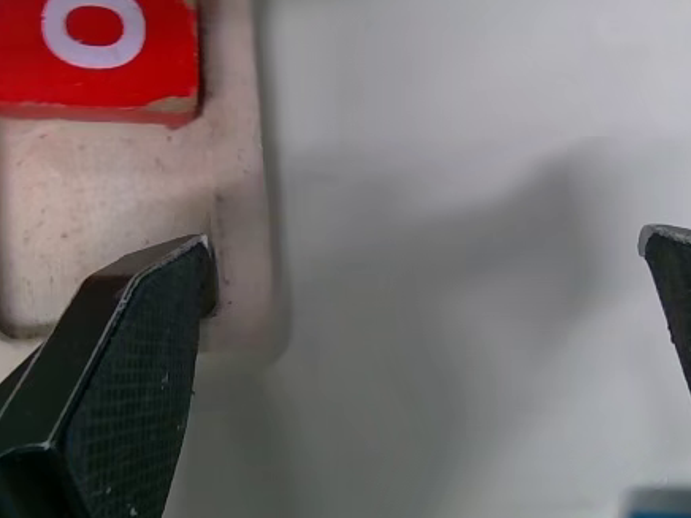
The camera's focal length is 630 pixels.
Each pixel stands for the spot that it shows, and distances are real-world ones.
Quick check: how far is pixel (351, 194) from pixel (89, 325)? 3.0 inches.
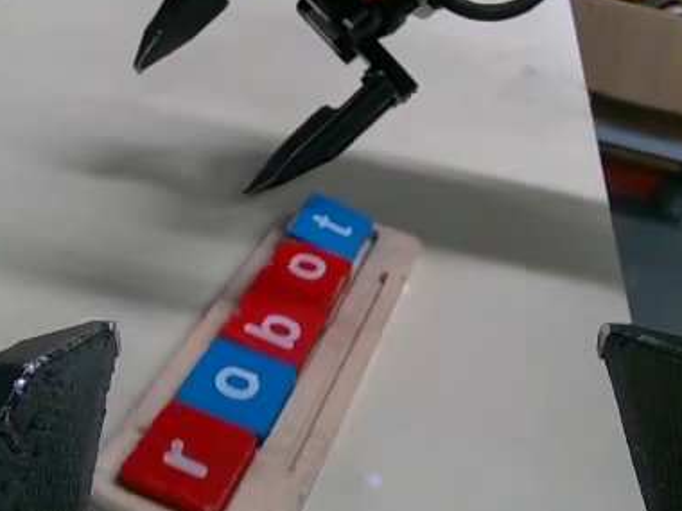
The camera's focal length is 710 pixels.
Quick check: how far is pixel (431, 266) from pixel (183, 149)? 5.4 inches.
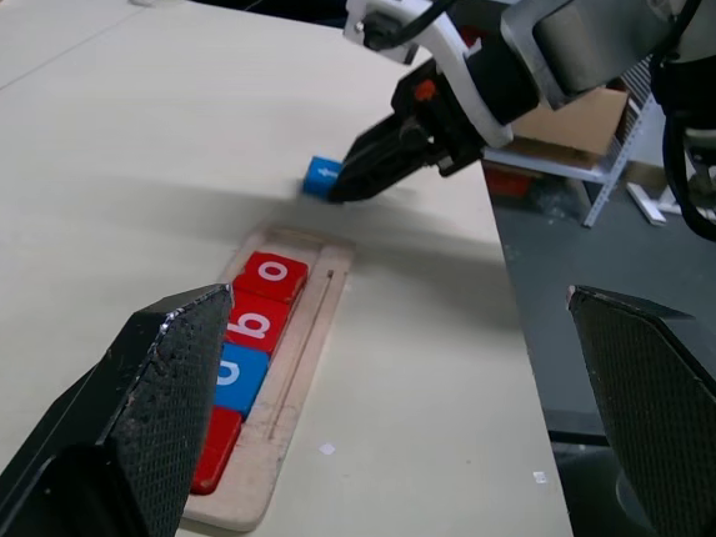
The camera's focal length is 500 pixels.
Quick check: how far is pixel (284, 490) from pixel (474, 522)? 3.0 inches.
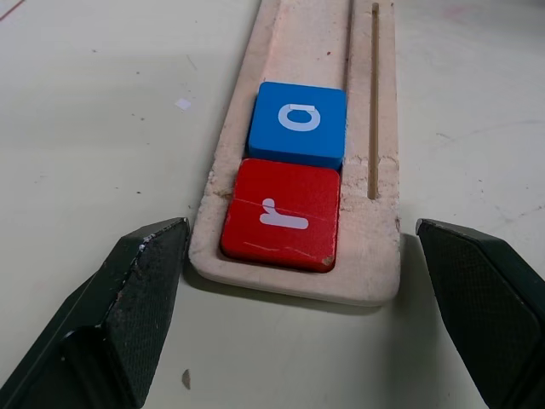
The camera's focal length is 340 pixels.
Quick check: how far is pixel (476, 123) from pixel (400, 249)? 2.8 inches.
